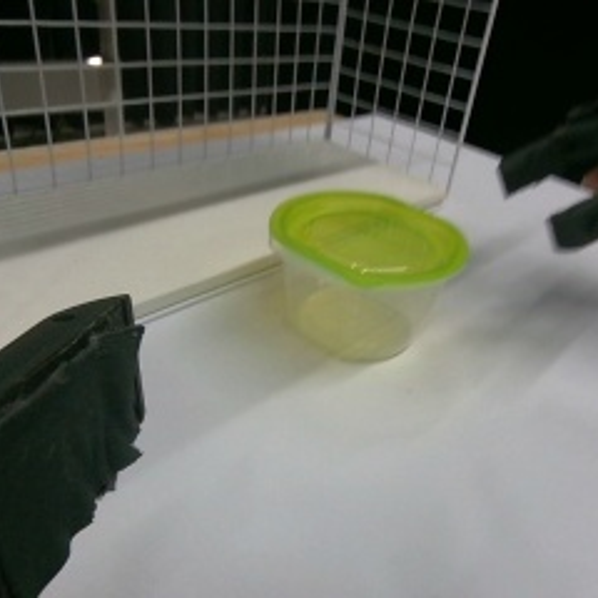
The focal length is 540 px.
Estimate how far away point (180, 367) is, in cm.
26.9
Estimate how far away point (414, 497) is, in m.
0.226
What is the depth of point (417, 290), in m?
0.260
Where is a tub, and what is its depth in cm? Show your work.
Pixel: (367, 272)
Edges: (282, 275), (457, 275)
Size in pixels = 457 - 282 = 175 px
Real size ≈ 8.8 cm
Distance = focal length * real size / size in pixels = 540 * 8.8 / 175 = 27.2 cm
